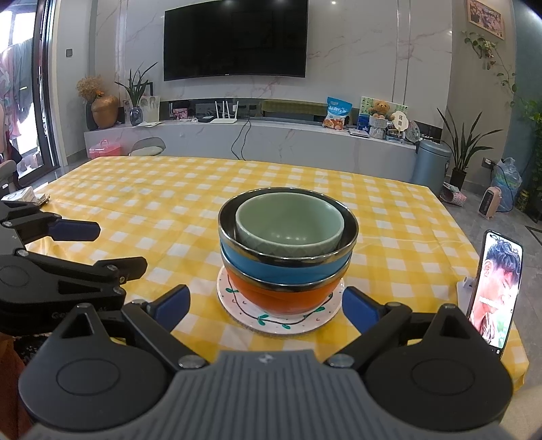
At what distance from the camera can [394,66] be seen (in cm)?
144.9

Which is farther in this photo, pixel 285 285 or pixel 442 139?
pixel 442 139

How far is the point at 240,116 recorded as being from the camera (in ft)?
6.289

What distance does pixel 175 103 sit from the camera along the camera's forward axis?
199.9 cm

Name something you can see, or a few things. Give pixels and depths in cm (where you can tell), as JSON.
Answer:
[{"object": "steel-rimmed blue bowl", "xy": [288, 271], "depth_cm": 18.6}, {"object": "green bowl", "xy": [290, 225], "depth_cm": 25.9}, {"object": "orange bowl", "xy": [285, 298], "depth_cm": 20.3}, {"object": "phone", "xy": [495, 294]}, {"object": "white plate", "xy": [237, 313], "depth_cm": 24.6}]

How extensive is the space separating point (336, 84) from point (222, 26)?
999 mm

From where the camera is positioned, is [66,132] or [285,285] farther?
[66,132]

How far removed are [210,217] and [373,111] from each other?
1707mm

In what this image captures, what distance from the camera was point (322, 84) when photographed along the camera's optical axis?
167.7 cm

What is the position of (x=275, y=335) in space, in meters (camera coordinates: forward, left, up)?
(0.232, -0.008, -0.104)

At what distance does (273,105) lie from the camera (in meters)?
1.855

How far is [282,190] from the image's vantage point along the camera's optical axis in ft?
0.882

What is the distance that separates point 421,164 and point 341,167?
58.6 cm

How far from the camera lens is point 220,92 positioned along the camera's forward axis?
1873 mm

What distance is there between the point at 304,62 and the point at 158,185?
1.561 meters

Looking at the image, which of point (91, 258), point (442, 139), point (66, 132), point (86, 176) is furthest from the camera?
point (66, 132)

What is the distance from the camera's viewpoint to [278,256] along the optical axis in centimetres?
19.1

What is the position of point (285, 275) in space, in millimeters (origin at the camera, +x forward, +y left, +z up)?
(188, -14, -35)
